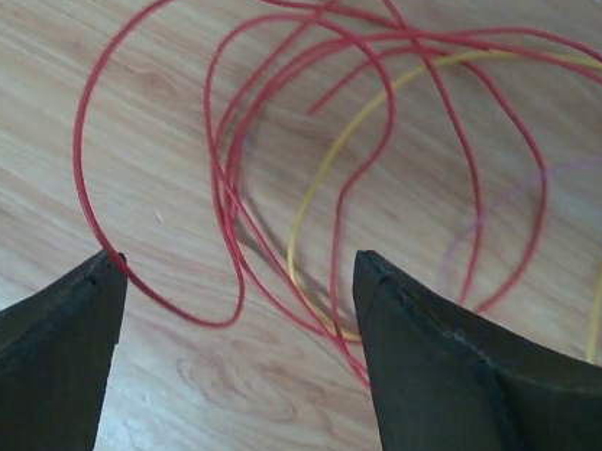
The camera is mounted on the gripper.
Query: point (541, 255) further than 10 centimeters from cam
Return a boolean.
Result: True
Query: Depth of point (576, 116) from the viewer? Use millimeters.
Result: Point (576, 116) lies at roughly 189 millimeters from the camera.
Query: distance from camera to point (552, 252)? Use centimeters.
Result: From the lens, point (552, 252) is about 19.7 centimeters away.
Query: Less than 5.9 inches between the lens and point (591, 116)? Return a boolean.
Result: False
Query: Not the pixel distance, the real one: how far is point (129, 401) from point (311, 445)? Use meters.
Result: distance from point (129, 401) to point (311, 445) is roughly 0.069 meters
